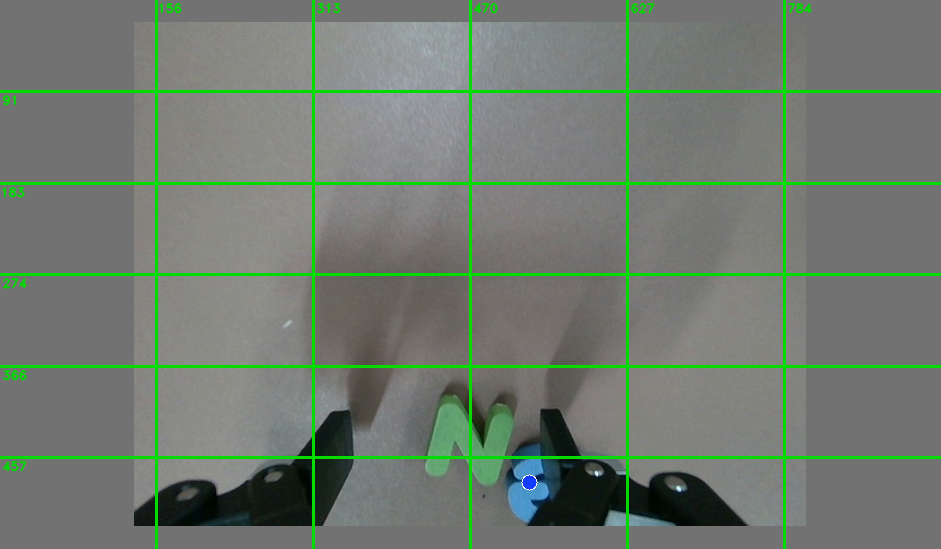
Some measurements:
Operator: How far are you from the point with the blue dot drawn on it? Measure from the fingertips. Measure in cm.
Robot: Roughly 4.0 centimetres.
